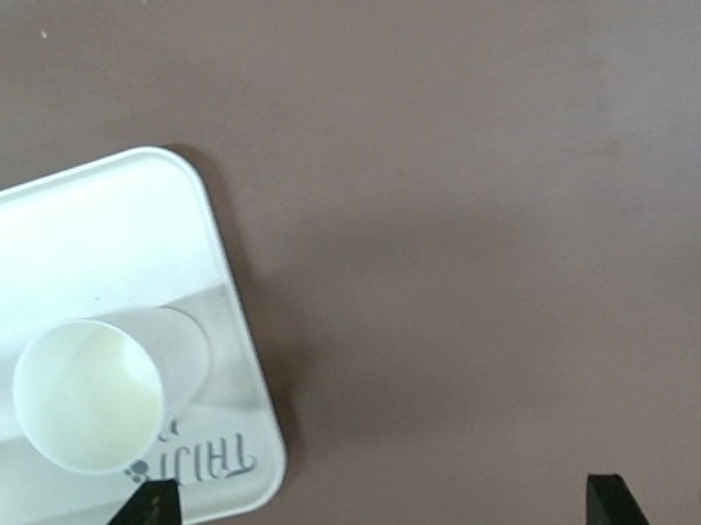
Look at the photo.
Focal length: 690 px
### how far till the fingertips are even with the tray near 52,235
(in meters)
0.251m more.

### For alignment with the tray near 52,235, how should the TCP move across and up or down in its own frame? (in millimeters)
You'd move 211mm to the left and 32mm up.

